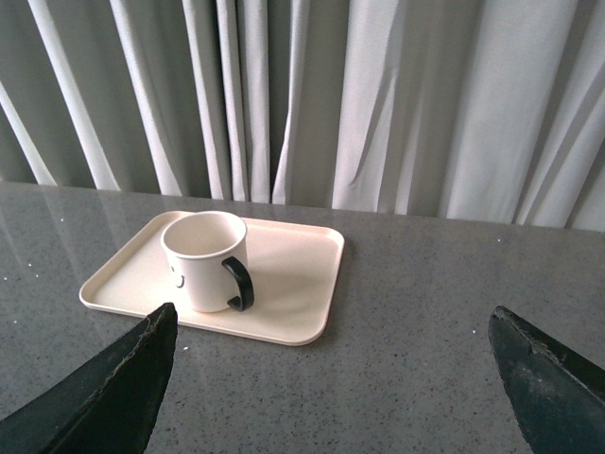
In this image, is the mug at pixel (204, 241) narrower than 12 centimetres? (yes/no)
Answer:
yes
